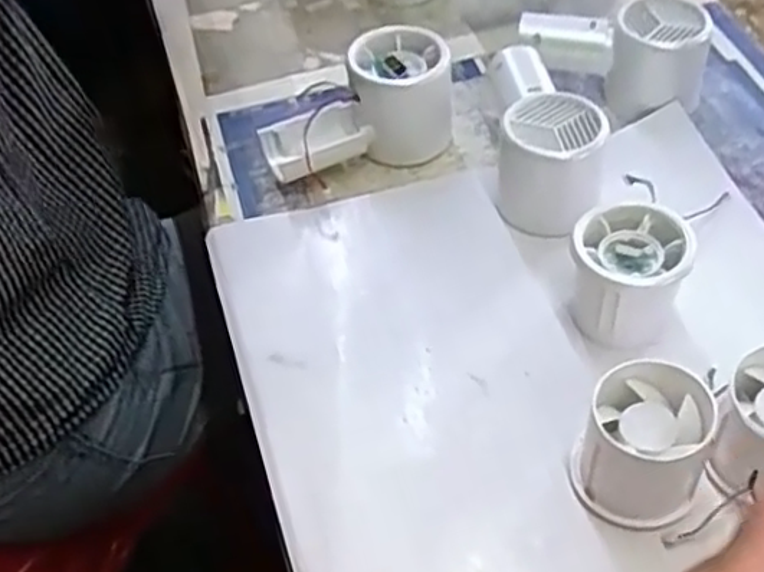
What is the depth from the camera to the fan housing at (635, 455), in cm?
37.4
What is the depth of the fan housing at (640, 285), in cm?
42.9
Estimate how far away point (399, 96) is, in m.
0.482
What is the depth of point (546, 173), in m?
0.452
